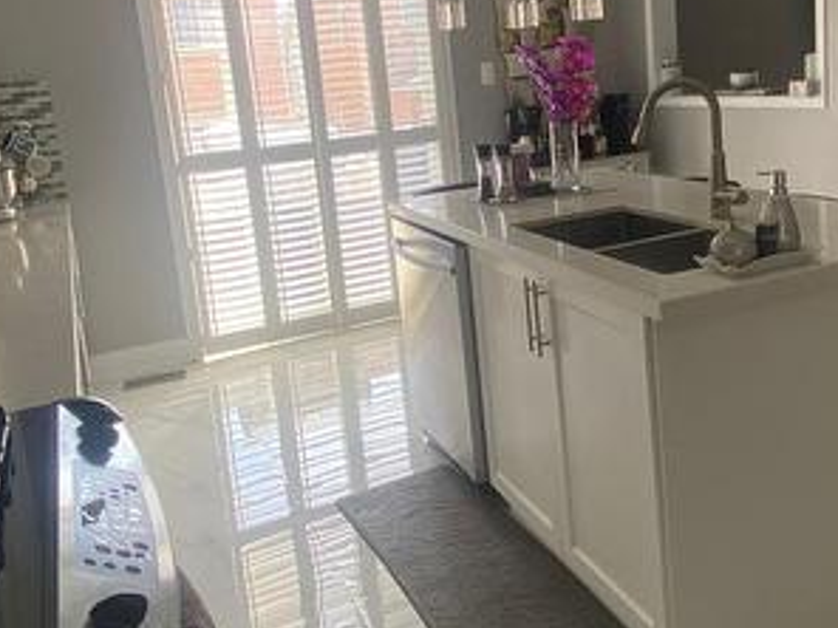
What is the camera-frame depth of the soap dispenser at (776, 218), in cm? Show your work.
Edge pixels: (770, 170), (783, 253)
Real size across the view ≈ 17.5 cm
Apparent size = √((783 - 770)² + (253 - 170)²) = 84 px
Focal length ≈ 850 px
Depth = focal length · real size / apparent size = 850 · 17.5 / 84 = 177.1 cm
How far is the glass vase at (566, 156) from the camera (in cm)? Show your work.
Edge pixels: (563, 121), (567, 192)
Real size across the view ≈ 24.6 cm
Apparent size = √((567 - 563)² + (192 - 121)²) = 71 px
Depth = focal length · real size / apparent size = 850 · 24.6 / 71 = 294.5 cm
